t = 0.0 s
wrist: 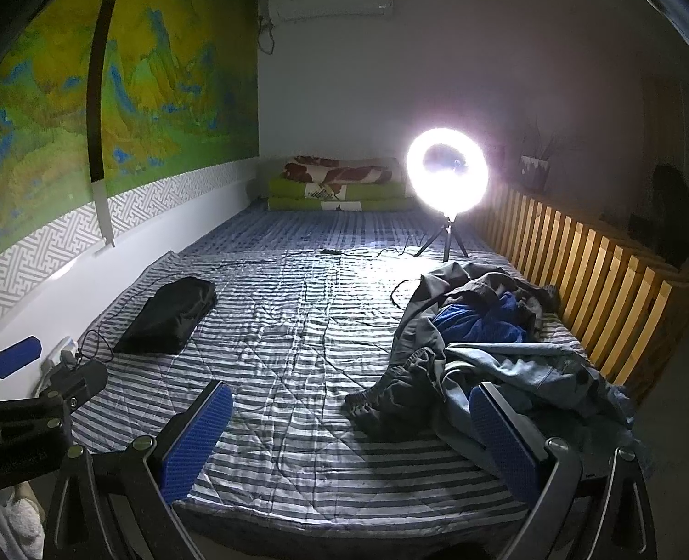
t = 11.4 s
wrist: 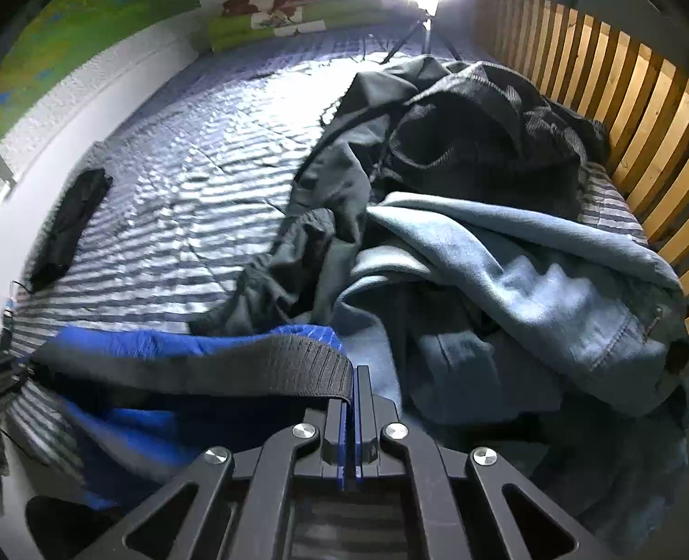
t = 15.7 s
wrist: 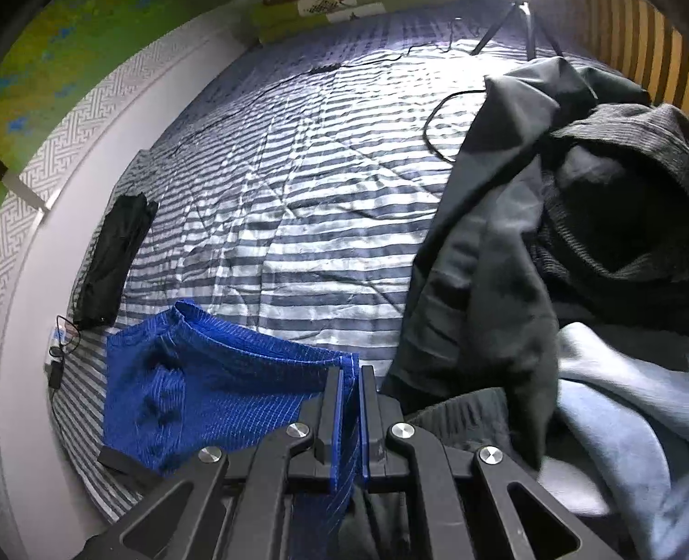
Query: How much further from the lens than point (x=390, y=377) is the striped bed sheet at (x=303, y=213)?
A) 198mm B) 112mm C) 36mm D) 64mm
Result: B
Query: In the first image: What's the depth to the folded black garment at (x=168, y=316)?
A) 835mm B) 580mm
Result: B
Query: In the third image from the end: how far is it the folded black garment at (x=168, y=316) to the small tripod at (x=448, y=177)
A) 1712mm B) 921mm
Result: B
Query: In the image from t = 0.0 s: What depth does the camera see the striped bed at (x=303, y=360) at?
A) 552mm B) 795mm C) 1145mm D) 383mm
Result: A
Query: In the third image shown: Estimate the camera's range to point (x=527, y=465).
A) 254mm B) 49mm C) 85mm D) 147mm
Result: C
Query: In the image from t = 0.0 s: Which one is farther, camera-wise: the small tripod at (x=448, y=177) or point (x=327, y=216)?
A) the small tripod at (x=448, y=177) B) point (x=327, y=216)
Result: B
